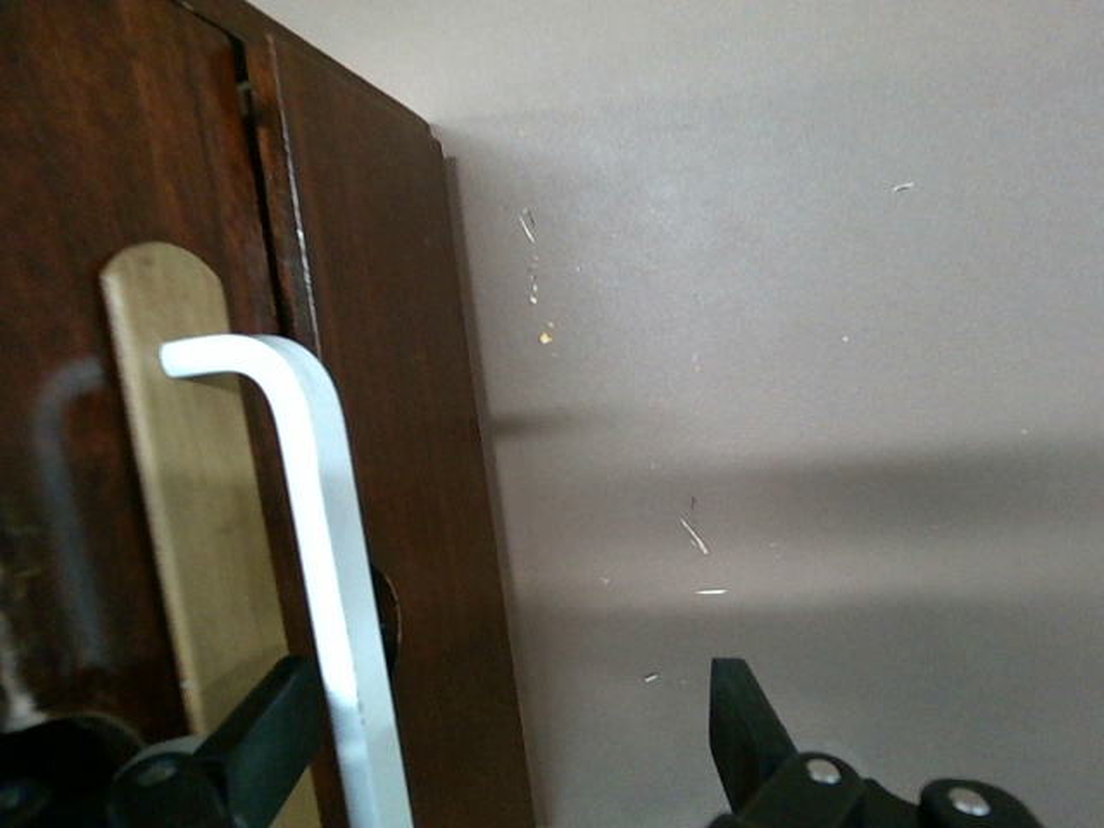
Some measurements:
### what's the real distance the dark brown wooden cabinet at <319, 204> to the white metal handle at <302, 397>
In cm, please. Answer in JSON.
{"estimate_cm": 7.9}

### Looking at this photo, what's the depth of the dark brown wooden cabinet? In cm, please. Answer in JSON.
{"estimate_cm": 18.3}

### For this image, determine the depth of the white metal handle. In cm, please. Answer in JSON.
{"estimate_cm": 12.8}

